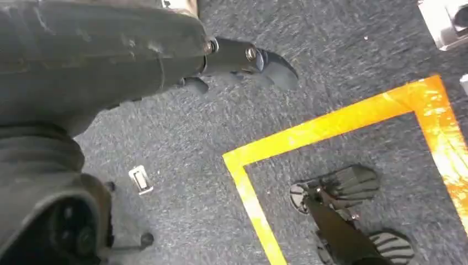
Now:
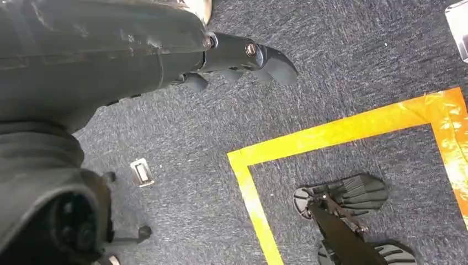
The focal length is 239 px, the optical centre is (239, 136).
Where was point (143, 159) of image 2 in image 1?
[141, 167]
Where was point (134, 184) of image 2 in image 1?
[134, 192]
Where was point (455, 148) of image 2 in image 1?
[439, 133]
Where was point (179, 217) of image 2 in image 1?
[179, 222]
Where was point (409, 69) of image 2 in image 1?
[389, 61]
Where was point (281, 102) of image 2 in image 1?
[271, 101]
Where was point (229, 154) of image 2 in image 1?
[224, 156]
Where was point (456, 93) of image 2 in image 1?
[436, 80]
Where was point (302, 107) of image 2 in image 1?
[291, 105]
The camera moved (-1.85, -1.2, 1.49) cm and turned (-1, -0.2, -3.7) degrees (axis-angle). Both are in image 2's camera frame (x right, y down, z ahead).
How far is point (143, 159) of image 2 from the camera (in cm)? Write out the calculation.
In image 1: (141, 167)
Lens distortion: small
With the camera's turn undone = (141, 167) rotated by (1, 0.2, 3.7) degrees = (141, 156)
Disparity in y = 156 - 159 = -3 px, too small to triangulate
Depth ≈ 97.8 cm
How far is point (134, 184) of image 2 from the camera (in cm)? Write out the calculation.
In image 1: (134, 192)
Lens distortion: small
With the camera's turn undone = (134, 192) rotated by (1, 0.2, 3.7) degrees = (132, 181)
Disparity in y = 181 - 184 = -3 px, too small to triangulate
Depth ≈ 103.6 cm
